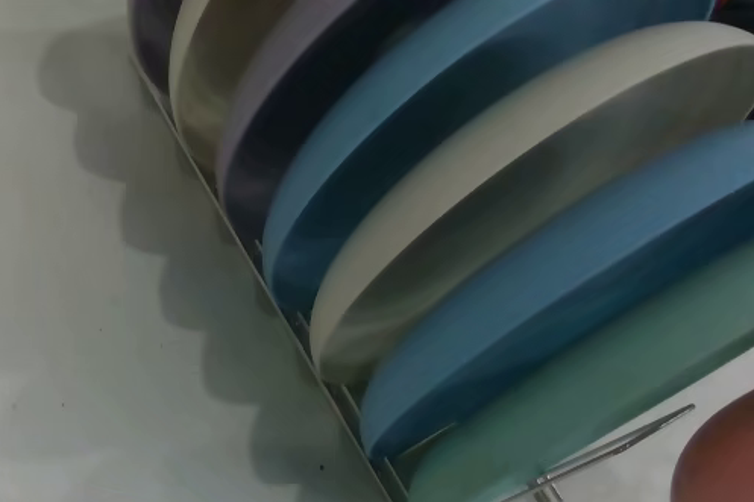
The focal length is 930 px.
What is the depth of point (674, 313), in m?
0.24
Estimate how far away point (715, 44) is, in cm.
23.3
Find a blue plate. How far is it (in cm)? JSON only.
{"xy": [660, 222], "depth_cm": 23.4}
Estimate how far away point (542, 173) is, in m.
0.27
